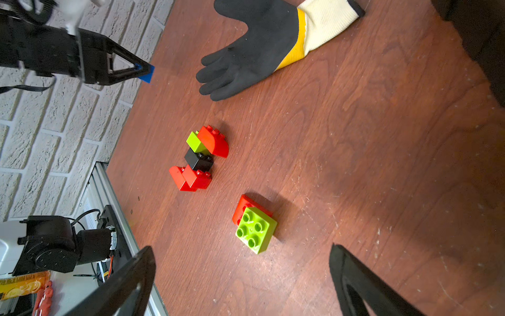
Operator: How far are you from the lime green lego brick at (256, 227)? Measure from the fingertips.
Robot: 3.4 in
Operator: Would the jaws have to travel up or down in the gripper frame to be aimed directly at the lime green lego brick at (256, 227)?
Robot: down
